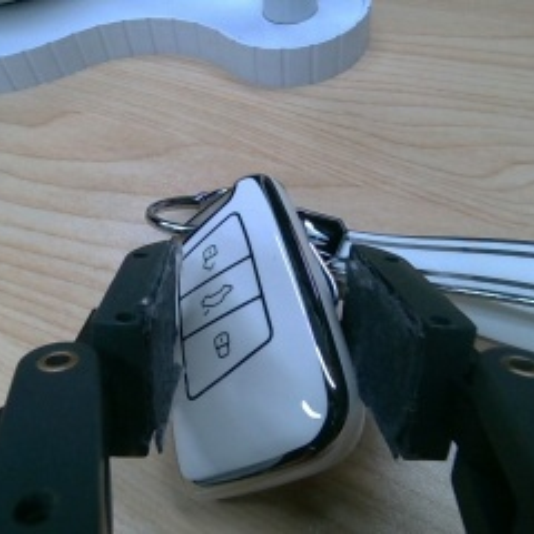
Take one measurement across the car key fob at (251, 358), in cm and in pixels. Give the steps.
True size ≈ 5.9 cm
Edges: (214, 201), (281, 482)
Size in pixels = √((281 - 214)² + (482 - 201)²) = 289 px
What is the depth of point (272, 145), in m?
0.159
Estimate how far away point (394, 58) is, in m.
0.175
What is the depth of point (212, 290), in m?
0.106
